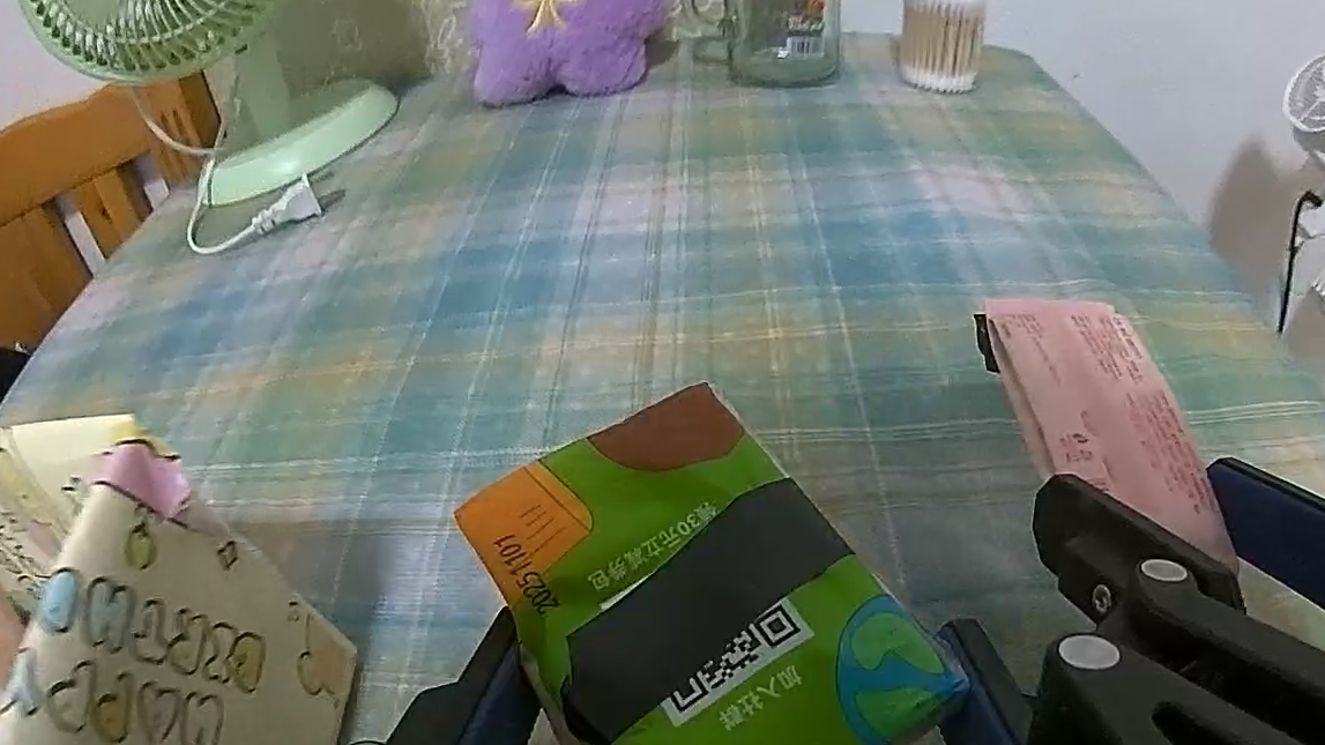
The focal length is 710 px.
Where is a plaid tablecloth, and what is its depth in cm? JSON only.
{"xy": [728, 231], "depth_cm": 29.8}
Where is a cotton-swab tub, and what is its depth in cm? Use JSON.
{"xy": [939, 36], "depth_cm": 39.0}
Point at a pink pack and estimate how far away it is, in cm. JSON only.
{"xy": [1109, 416], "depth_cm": 14.1}
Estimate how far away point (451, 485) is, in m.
0.210
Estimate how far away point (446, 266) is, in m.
0.295
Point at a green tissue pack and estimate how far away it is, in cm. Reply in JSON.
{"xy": [717, 624], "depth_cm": 9.9}
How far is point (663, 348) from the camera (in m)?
0.248
